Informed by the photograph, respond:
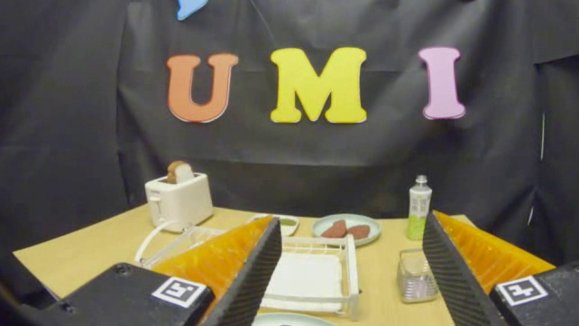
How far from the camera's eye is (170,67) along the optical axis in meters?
1.039

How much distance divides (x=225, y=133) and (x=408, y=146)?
0.652 meters

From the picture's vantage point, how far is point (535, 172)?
2.735 feet

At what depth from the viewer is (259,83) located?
3.279 ft

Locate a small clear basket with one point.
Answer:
(417, 277)

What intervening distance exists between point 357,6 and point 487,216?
1.050m

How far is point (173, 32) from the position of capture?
1014 mm

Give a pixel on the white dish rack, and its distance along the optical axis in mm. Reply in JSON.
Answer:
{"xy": [317, 274], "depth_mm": 571}

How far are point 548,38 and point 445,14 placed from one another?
0.432 m

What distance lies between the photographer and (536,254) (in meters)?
0.788

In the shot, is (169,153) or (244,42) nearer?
(244,42)

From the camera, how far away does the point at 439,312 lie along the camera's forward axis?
39.4 cm

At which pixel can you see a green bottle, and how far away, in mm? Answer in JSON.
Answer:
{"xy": [418, 209], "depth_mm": 703}

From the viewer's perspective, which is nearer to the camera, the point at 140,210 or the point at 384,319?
the point at 384,319

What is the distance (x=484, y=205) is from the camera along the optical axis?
91.9cm

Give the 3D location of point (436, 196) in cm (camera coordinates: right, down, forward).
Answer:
(51.9, 16.0, 96.2)

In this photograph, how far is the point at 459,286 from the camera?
0.083 m

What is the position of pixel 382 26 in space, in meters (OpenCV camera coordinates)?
(0.320, -0.551, 0.886)

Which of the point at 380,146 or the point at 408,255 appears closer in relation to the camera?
the point at 408,255

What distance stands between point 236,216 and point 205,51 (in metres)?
0.688

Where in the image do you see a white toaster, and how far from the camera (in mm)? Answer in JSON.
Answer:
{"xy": [179, 198], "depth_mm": 756}
